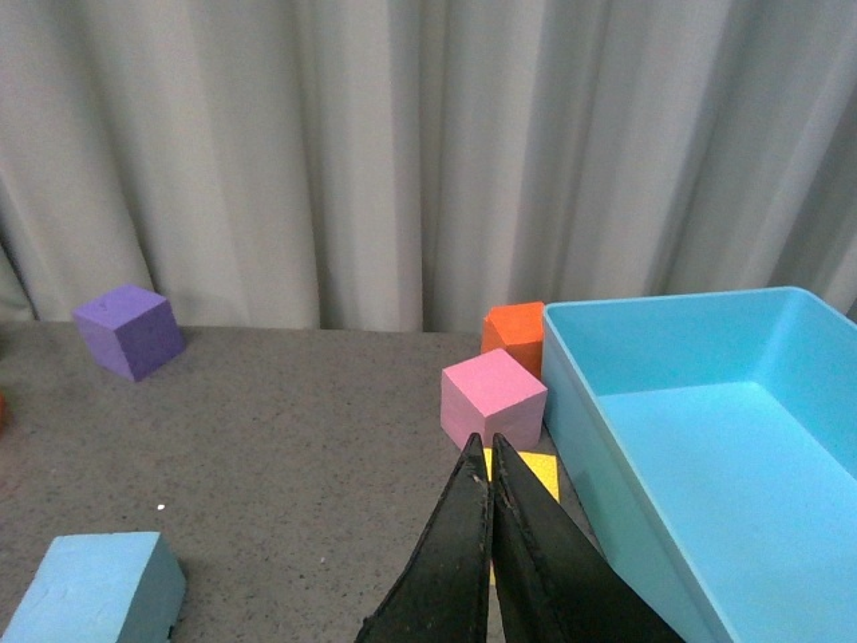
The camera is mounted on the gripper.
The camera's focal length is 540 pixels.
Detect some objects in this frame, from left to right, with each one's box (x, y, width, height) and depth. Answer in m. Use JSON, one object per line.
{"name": "light blue block", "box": [0, 532, 186, 111], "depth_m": 0.262}
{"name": "gray curtain", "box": [0, 0, 857, 331], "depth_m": 0.473}
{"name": "purple block", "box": [74, 284, 111, 98], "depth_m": 0.468}
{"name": "pink block", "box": [441, 348, 107, 102], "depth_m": 0.384}
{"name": "orange block", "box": [481, 301, 63, 78], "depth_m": 0.459}
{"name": "yellow block", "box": [483, 447, 77, 138], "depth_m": 0.327}
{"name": "blue plastic bin", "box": [542, 288, 315, 355], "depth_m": 0.427}

